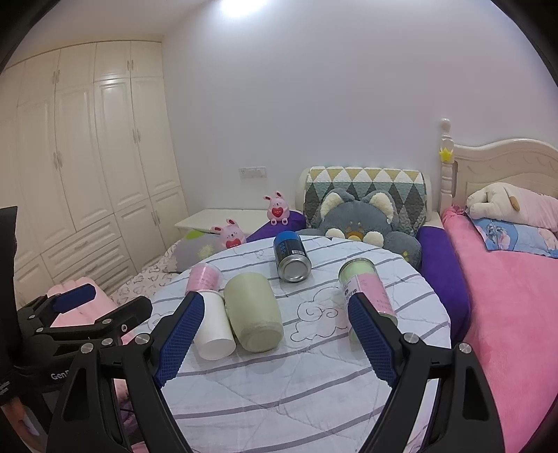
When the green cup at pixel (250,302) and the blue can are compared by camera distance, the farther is the blue can.
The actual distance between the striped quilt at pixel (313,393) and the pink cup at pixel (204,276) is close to 0.269 meters.
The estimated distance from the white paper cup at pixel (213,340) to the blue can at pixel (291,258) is 0.204 meters.
